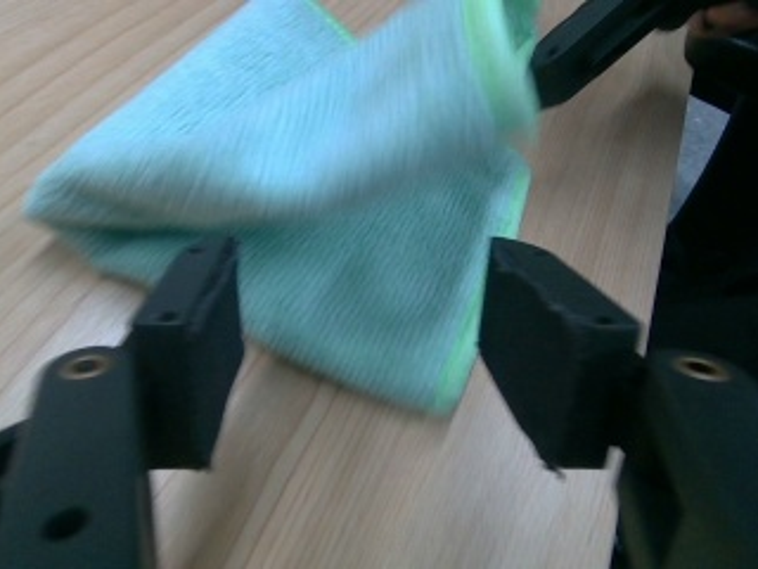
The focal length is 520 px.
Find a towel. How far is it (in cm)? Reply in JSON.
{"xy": [313, 143], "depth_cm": 14.8}
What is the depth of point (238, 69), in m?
0.176
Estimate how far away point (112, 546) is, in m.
0.048
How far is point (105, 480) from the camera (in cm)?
5.6
